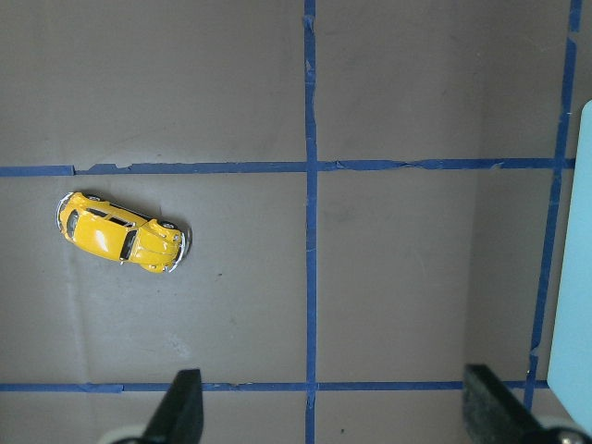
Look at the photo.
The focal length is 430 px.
<question>Give me the range from the camera to point (407, 383).</question>
<answer>468 mm.</answer>
<question>Give me the range from the camera to point (289, 422).</question>
<answer>480 mm.</answer>
<question>Give me the range from the camera to point (23, 325).</question>
<answer>458 mm.</answer>
<question>Give me the range from the camera to point (3, 158).</question>
<answer>419 mm.</answer>
<question>Give me the range from the camera to point (503, 328).</question>
<answer>451 mm.</answer>
<question>Give me the range from the camera to point (572, 238).</question>
<answer>416 mm.</answer>
<question>Tell me how far into the scene point (43, 382) sits, measured from the camera.</question>
<answer>474 mm.</answer>
<question>How far are point (3, 158) and point (23, 325) from each other?</question>
<answer>177 mm.</answer>
